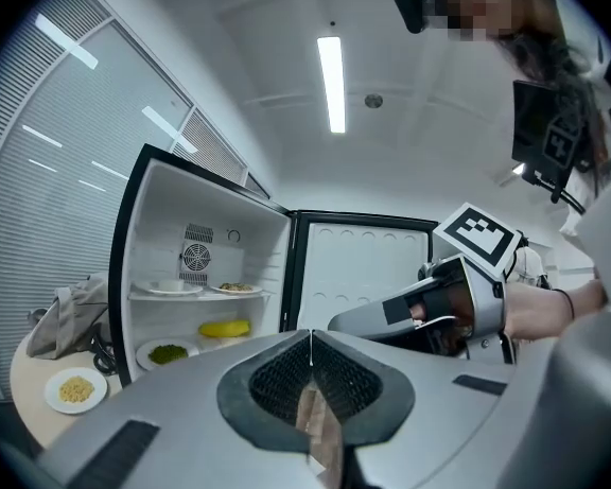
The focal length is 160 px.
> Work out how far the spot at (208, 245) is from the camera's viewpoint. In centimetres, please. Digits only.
47.5
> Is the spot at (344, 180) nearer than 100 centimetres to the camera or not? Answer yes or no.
No
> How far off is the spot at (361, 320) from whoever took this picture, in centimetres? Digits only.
11.9
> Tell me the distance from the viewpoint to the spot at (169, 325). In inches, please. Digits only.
13.8
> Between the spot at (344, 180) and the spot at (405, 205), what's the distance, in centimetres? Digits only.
119.1
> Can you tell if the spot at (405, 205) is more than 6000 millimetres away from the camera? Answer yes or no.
No
